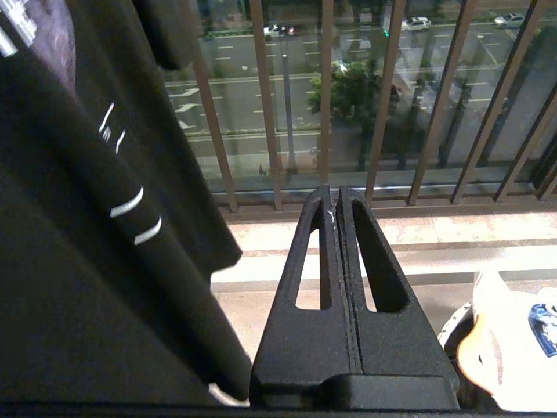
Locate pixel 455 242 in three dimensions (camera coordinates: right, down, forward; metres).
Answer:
(0.494, 0.094, 1.033)

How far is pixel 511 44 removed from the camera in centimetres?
72.0

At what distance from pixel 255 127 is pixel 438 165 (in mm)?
493

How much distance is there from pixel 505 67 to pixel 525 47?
0.167ft

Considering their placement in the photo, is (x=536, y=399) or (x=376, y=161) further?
(x=376, y=161)

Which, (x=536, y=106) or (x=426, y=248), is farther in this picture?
(x=426, y=248)

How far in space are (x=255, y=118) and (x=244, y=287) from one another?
609 mm

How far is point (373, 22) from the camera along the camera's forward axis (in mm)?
697

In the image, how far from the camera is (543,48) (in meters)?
0.727

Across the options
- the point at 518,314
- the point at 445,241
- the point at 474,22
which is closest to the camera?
the point at 474,22

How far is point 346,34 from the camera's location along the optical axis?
0.714 m

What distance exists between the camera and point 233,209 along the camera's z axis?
108.0 cm

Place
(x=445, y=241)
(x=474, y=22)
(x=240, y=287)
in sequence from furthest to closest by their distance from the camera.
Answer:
1. (x=240, y=287)
2. (x=445, y=241)
3. (x=474, y=22)

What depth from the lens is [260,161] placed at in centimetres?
98.2

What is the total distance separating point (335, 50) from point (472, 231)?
65.0 cm

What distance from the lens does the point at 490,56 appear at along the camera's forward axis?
741mm

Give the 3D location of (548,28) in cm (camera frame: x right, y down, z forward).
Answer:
(51.7, -34.7, 69.6)

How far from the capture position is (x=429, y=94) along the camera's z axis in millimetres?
813

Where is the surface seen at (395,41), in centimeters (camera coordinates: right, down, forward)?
(22.4, -32.0, 71.2)

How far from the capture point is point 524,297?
32.75 inches

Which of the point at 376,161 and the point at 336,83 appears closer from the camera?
the point at 336,83

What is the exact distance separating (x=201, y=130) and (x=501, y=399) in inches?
33.38

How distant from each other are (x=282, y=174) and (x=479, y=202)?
55.9 cm
